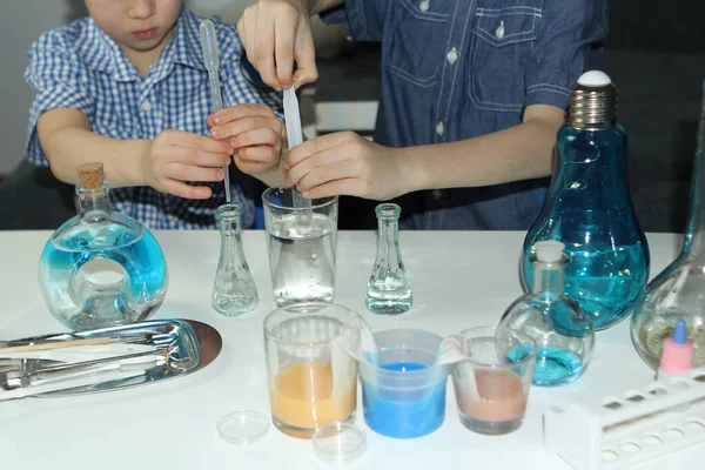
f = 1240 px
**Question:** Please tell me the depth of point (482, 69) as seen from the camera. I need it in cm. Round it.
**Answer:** Approx. 123 cm.

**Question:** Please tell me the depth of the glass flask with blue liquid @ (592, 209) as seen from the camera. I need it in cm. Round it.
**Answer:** Approx. 91 cm.

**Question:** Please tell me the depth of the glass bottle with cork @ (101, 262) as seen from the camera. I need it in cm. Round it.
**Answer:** Approx. 97 cm.

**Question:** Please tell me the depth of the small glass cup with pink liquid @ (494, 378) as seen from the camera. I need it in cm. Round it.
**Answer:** Approx. 80 cm.

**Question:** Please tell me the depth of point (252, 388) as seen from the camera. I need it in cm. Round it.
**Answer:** Approx. 87 cm.

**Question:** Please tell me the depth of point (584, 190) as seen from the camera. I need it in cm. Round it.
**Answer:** Approx. 91 cm.

